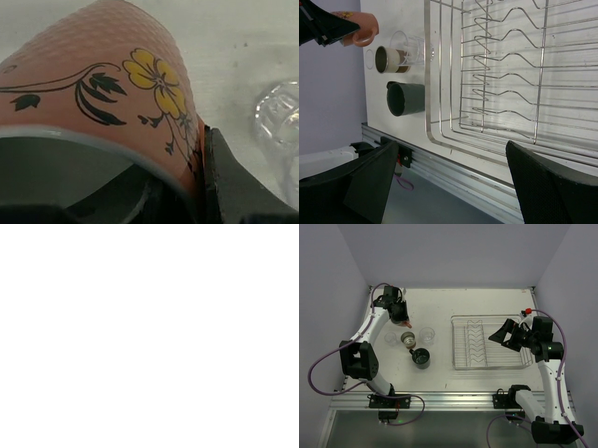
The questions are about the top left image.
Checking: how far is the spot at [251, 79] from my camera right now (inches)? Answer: Around 11.3 in.
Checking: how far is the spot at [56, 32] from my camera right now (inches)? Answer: Around 5.8 in.
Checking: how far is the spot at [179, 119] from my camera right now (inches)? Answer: Around 4.9 in.
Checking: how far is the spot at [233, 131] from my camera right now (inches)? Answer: Around 11.9 in.
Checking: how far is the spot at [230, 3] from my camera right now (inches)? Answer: Around 10.5 in.
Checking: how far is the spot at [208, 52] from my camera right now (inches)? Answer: Around 11.0 in.
